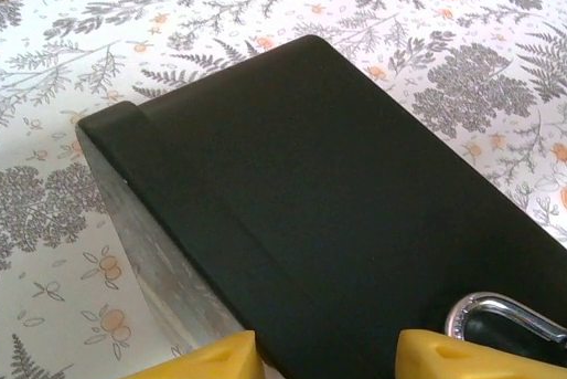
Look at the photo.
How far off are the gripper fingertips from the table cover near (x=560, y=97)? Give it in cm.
~44.5 centimetres.
